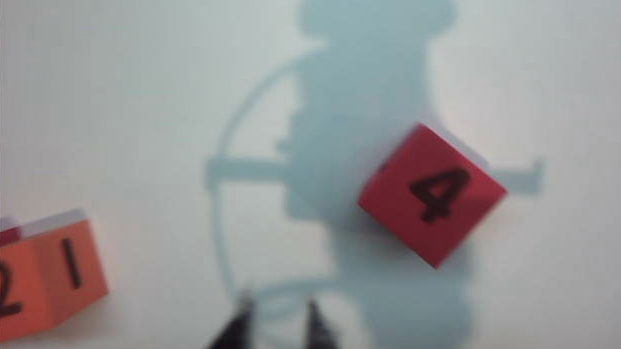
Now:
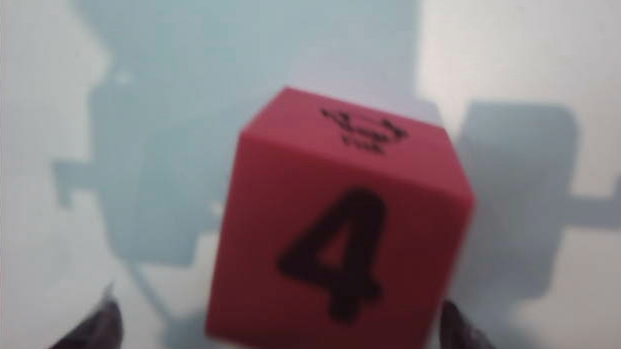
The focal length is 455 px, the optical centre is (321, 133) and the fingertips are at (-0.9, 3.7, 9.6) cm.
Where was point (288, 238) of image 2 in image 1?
[420, 175]
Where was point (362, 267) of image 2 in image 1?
[447, 201]
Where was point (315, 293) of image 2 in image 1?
[420, 205]
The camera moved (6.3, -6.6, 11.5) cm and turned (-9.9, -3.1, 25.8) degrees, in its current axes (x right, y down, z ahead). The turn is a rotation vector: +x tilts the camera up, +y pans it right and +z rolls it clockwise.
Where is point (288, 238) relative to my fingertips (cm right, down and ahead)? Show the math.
Match in image 1: (420, 175)
Lens distortion: small
With the camera's turn undone = (420, 175) rotated by (9.9, 3.1, -25.8) degrees = (437, 45)
Disparity in y = 45 - 238 = -193 px
Pixels from centre = 45 - 133 = -88 px
Depth = (focal length * move down - pixels from centre * move ahead) / disparity = (455 * (-6.6) - (-88) * 11.5) / (-193) = (-3003 - (-1012)) / (-193) = -1991 / (-193) = 10.3 cm
Right of the camera = (x - centre x) * depth / focal length = (288 - 321) * 10.3 / 455 = -0.7 cm
Down from the camera = (y - centre y) * depth / focal length = (238 - 133) * 10.3 / 455 = 2.4 cm
Offset = (right, down, depth) - fingertips = (-0.7, 2.4, 10.3) - (-0.9, 3.7, 9.6) = (0.2, -1.3, 0.7) cm
Between the fingers? maybe
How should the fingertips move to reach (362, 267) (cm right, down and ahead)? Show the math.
Match in image 1: (447, 201)
Lens distortion: small
With the camera's turn undone = (447, 201) rotated by (9.9, 3.1, -25.8) degrees = (473, 57)
Disparity in y = 57 - 267 = -210 px
Pixels from centre = 57 - 133 = -76 px
Depth = (focal length * move down - pixels from centre * move ahead) / disparity = (455 * (-6.6) - (-76) * 11.5) / (-210) = (-3003 - (-874)) / (-210) = -2129 / (-210) = 10.1 cm
Right of the camera = (x - centre x) * depth / focal length = (362 - 321) * 10.1 / 455 = 0.9 cm
Down from the camera = (y - centre y) * depth / focal length = (267 - 133) * 10.1 / 455 = 3.0 cm
Offset = (right, down, depth) - fingertips = (0.9, 3.0, 10.1) - (-0.9, 3.7, 9.6) = (1.8, -0.7, 0.5) cm
Between the fingers? maybe
